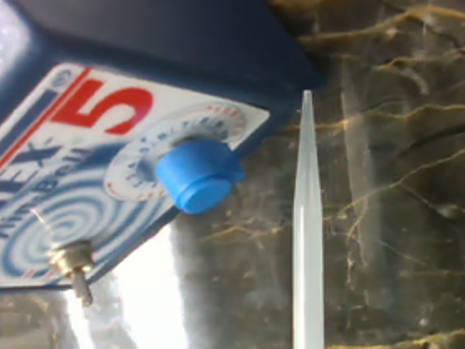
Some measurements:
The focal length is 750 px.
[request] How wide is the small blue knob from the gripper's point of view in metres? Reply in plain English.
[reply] A grasp on the small blue knob requires a jaw opening of about 0.025 m.
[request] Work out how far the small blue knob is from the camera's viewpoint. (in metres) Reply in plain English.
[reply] The depth of the small blue knob is 0.227 m.
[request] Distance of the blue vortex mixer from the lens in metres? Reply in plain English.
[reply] The distance between the lens and the blue vortex mixer is 0.183 m.
